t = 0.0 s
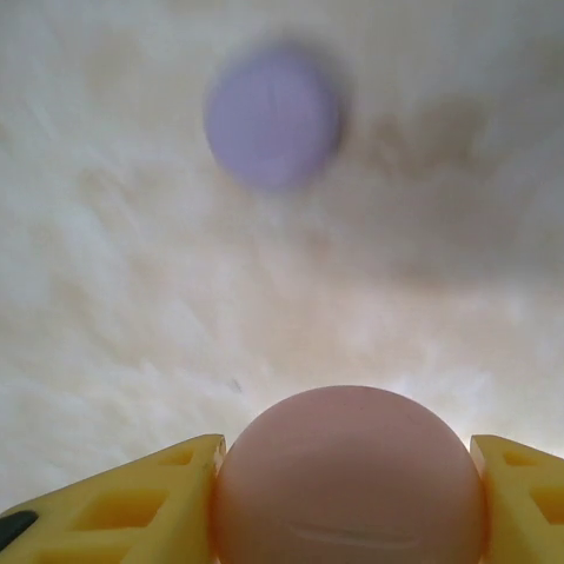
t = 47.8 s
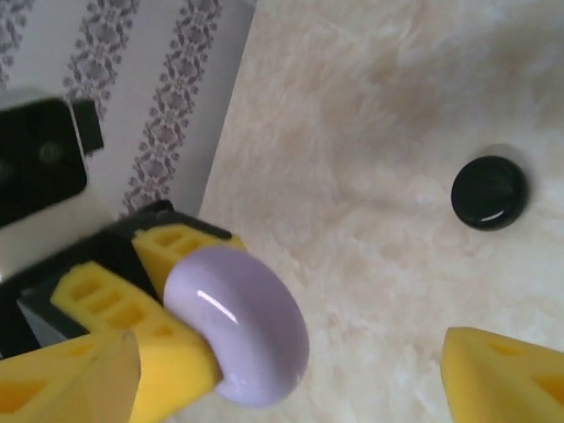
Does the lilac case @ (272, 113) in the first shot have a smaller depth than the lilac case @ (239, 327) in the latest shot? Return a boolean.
False
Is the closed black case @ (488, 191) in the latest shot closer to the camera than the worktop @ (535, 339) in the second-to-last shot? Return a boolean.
False
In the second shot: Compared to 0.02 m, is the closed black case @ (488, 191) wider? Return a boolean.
True
